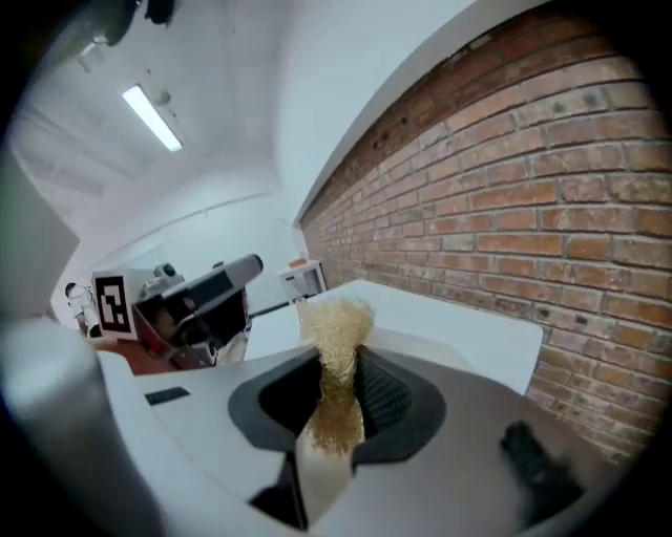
**Question:** Give the depth of pixel [390, 145] relative to the camera.
**Answer:** about 0.54 metres

**Question:** Give the depth of pixel [316, 184] relative to the camera.
**Answer:** about 1.12 metres

**Question:** Give the depth of pixel [320, 198] relative to the camera.
**Answer:** about 1.48 metres

**Question:** Give the depth of pixel [343, 229] relative to the camera.
**Answer:** about 1.22 metres

**Question:** Give the depth of pixel [244, 159] relative to the camera.
**Answer:** about 2.35 metres

**Question:** Give the depth of pixel [431, 135] relative to the camera.
**Answer:** about 0.38 metres

**Question:** Work out how far pixel [272, 232] is from the camera's viewpoint.
**Answer:** about 2.73 metres

